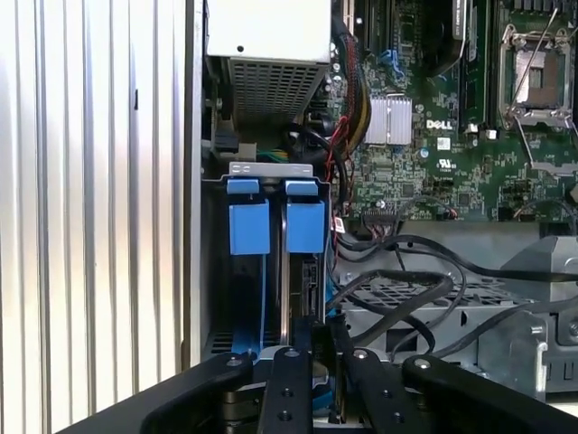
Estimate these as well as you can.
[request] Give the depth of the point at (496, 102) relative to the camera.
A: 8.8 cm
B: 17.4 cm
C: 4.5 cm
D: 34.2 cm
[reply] D
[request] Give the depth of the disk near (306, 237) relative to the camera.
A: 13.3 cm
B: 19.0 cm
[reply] B
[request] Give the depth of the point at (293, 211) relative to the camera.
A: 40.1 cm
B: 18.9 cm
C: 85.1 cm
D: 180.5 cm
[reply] B
